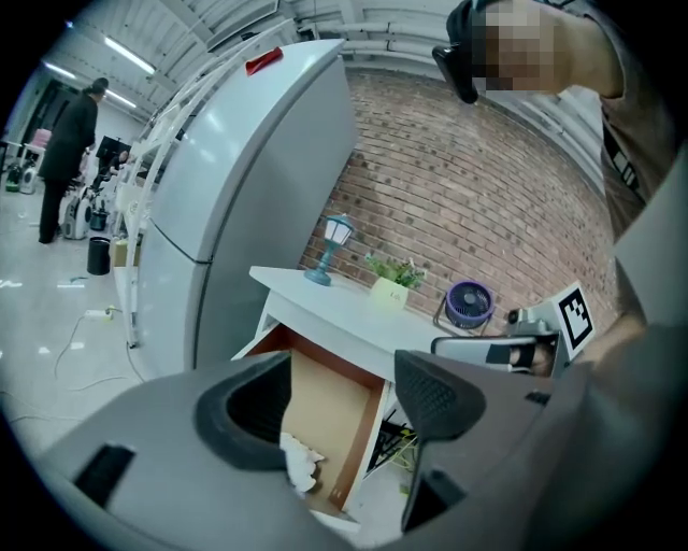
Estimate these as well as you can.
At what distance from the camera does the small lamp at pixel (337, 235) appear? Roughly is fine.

Close to 38 cm.

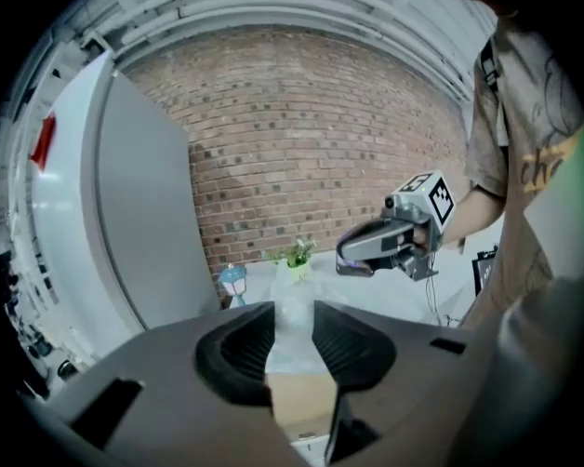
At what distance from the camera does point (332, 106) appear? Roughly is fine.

Close to 66 cm.

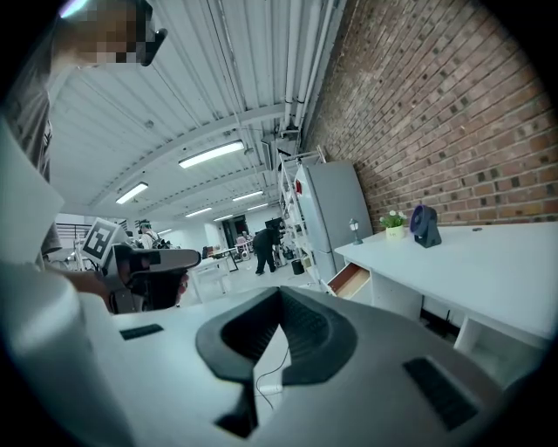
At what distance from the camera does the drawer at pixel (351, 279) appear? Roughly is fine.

Close to 86 cm.

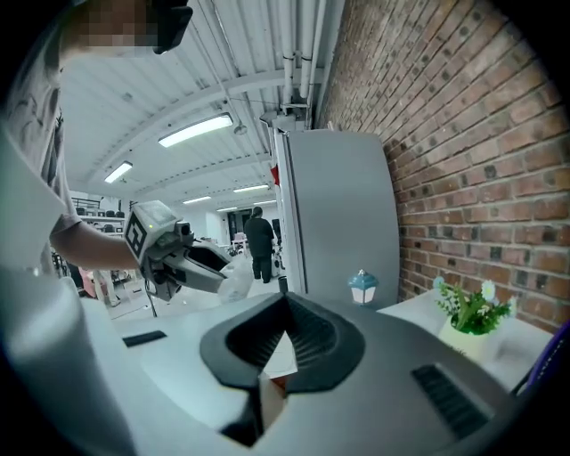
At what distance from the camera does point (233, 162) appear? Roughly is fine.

Close to 291 cm.

